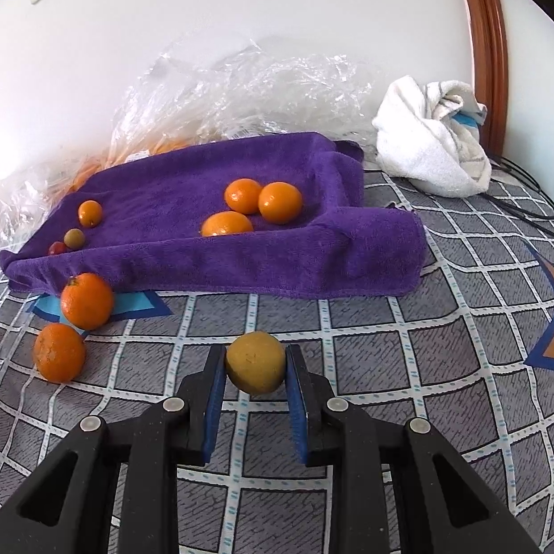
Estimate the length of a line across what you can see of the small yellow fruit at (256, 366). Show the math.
Actual size: about 2.7 cm
Opposite edges: (256, 331), (256, 394)
Size in pixels = 394 - 331 = 63 px
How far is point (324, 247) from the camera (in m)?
0.15
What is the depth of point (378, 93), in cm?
31.0
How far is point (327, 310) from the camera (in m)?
0.16
